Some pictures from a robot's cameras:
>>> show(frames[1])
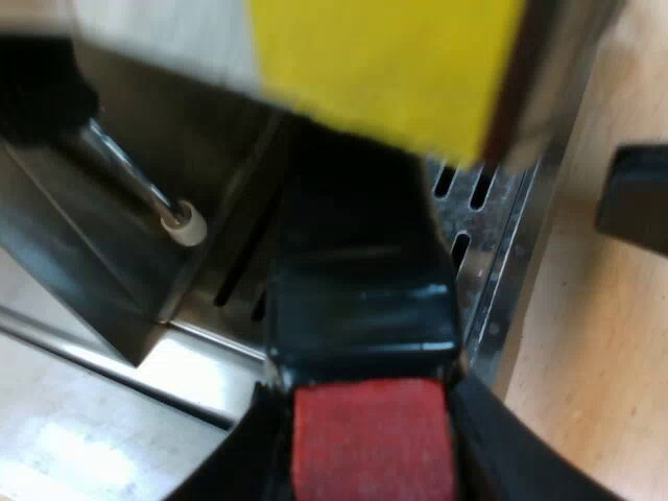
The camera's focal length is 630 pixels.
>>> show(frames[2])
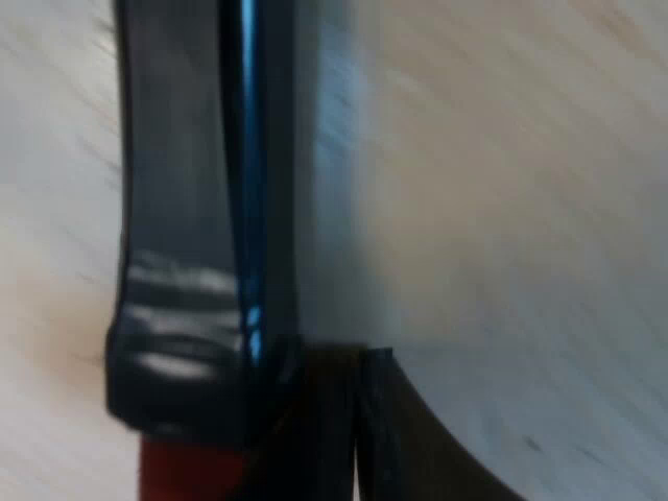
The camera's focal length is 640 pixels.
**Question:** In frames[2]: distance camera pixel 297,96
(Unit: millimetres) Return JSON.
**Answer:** {"result_mm": 98}

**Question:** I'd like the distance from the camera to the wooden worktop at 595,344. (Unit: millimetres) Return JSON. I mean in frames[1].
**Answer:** {"result_mm": 290}

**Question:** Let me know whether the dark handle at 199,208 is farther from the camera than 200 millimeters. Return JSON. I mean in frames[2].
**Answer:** {"result": false}

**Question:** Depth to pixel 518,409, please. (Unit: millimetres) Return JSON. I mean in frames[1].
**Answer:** {"result_mm": 277}

